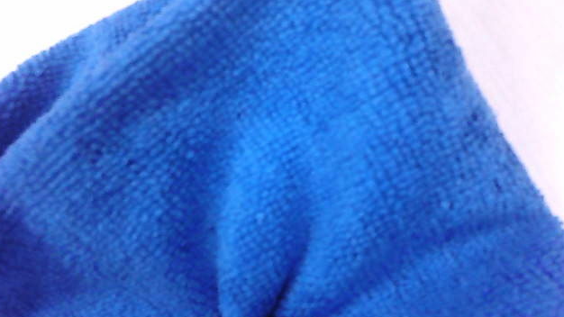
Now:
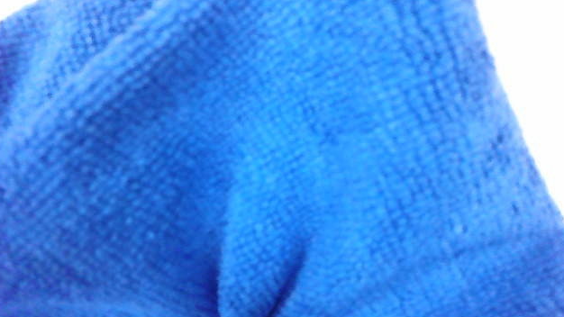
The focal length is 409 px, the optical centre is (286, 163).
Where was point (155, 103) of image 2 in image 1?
moved
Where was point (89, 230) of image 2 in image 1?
moved
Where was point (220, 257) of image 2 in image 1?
moved
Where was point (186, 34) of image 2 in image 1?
moved
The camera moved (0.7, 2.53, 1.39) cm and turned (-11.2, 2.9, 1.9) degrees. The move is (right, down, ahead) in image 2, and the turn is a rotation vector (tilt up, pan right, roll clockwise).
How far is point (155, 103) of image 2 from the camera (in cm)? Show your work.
In image 1: it moved, so can't triangulate
Depth ~ 7.9 cm
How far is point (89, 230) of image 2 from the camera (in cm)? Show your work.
In image 1: it moved, so can't triangulate
Depth ~ 8.5 cm
